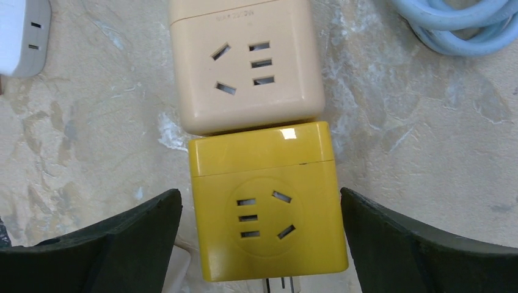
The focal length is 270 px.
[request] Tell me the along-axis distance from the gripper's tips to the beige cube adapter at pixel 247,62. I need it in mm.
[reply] 6
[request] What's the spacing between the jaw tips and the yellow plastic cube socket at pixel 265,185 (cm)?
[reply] 5
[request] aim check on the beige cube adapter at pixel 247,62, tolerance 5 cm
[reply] nope
